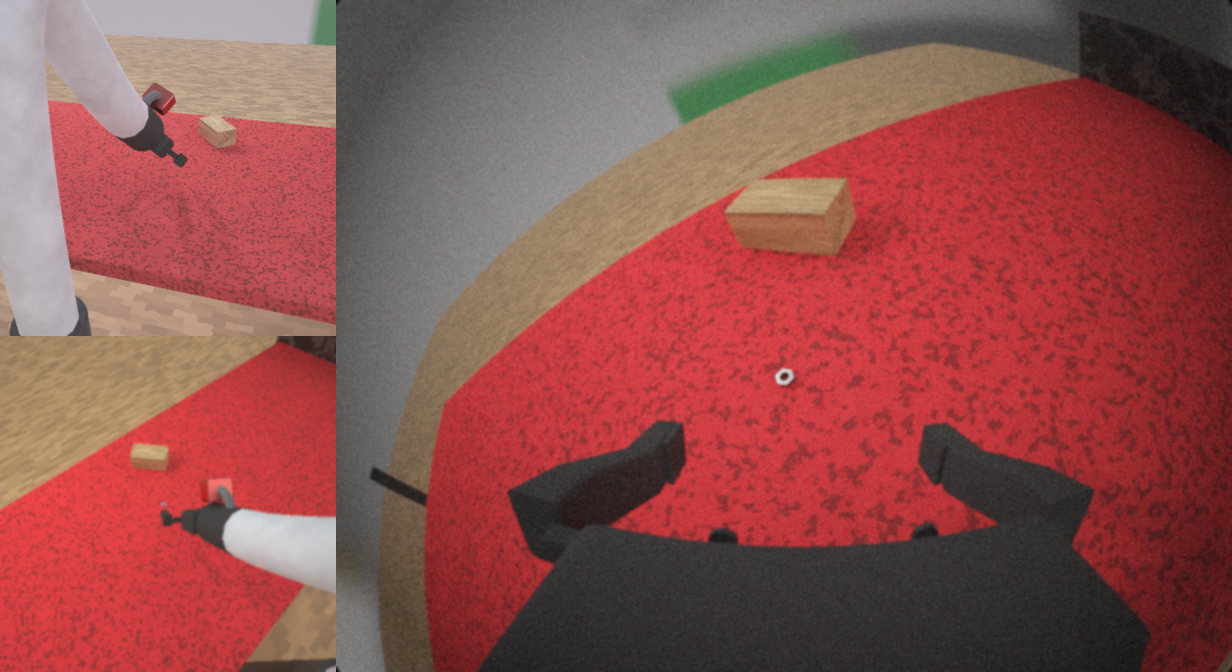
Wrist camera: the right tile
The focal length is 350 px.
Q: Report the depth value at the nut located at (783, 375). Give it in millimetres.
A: 204 mm
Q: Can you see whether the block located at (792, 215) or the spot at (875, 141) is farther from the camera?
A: The spot at (875, 141)
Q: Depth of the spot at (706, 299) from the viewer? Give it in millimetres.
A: 270 mm
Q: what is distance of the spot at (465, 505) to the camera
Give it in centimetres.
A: 22.2 cm
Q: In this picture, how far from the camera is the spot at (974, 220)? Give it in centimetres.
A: 23.5 cm
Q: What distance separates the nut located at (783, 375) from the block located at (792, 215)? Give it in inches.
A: 4.5 in
